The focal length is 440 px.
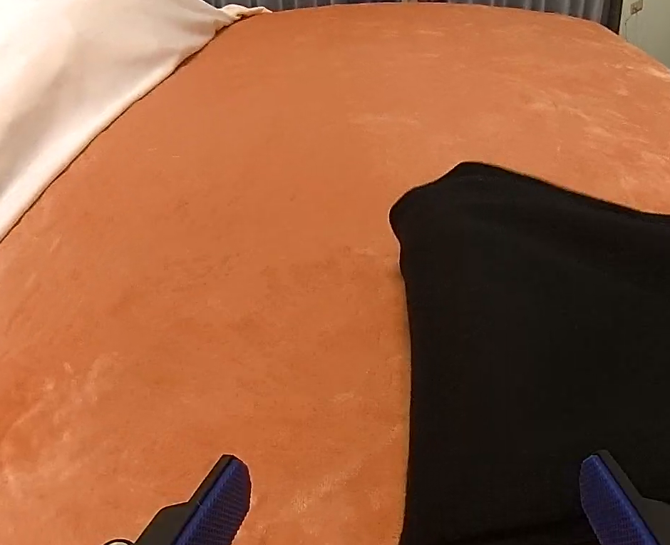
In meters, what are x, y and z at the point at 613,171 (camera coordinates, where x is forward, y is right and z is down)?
(0.399, 0.290, -0.120)

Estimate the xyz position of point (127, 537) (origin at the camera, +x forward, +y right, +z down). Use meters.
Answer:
(0.192, -0.123, 0.136)

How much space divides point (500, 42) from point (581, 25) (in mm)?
511

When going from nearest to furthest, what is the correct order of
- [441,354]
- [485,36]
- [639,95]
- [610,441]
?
[610,441] < [441,354] < [639,95] < [485,36]

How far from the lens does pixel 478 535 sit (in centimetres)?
13.5

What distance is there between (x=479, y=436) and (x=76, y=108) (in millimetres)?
808

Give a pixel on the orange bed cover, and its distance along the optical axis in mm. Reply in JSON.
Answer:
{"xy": [199, 287], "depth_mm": 334}

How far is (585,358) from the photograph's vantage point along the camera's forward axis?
18.3 cm

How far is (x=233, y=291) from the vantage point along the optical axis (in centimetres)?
32.4

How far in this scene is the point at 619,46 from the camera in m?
0.882

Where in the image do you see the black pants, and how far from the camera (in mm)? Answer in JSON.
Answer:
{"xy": [614, 359], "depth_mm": 180}

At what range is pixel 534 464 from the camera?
0.150 meters

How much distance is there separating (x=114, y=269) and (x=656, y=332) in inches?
16.76

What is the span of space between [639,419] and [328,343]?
0.604ft

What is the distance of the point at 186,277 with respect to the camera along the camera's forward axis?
1.136 feet

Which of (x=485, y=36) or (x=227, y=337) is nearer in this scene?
(x=227, y=337)

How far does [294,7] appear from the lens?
181.1 centimetres

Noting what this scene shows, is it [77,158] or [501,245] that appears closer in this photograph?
[501,245]

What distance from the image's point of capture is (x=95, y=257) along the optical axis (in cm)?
40.6
